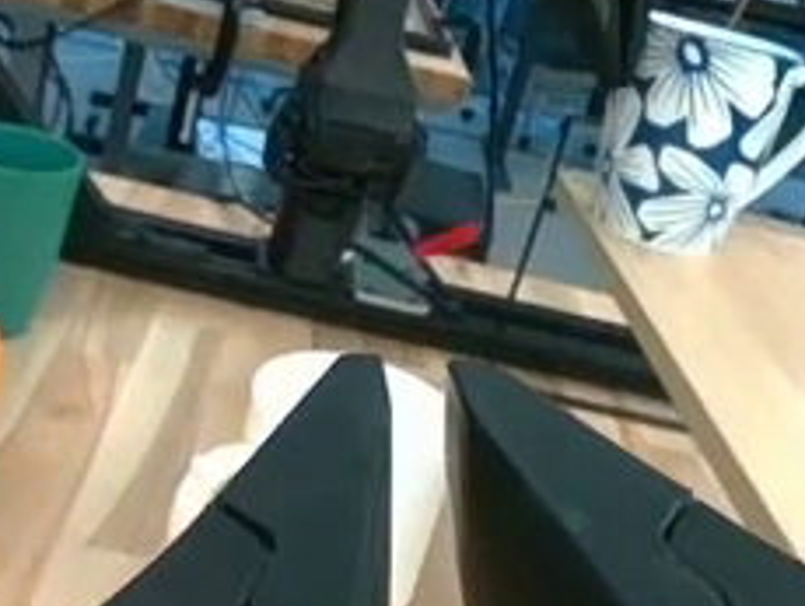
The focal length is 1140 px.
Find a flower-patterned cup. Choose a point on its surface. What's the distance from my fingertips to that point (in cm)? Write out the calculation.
Where the fingertips would meet: pixel (443, 397), depth ≈ 10.9 cm
Flower-patterned cup: pixel (701, 106), depth ≈ 53.2 cm
Forward = object depth - fingertip depth = 53.2 - 10.9 = 42.3 cm
Right of the fingertips ≈ 16.2 cm
Down from the fingertips ≈ -6.4 cm
Straight-line distance = sqrt(forward^2 + right^2 + down^2) = sqrt(42.3^2 + 16.2^2 + (-6.4)^2) = 45.7 cm
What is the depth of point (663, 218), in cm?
55.4
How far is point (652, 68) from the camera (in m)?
0.545
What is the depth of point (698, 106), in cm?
53.3
